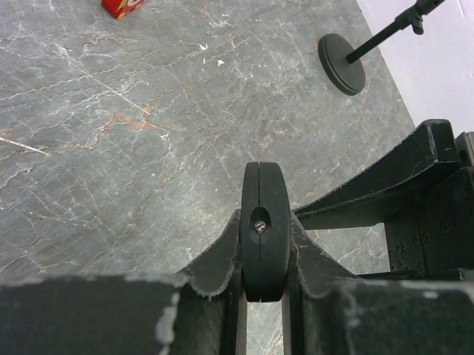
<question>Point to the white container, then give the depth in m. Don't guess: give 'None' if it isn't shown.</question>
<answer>None</answer>
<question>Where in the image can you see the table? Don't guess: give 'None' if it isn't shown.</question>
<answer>(x=84, y=131)</answer>
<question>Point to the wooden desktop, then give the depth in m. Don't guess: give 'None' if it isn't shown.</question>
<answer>None</answer>
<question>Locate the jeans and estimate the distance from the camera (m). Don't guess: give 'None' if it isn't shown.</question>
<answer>None</answer>
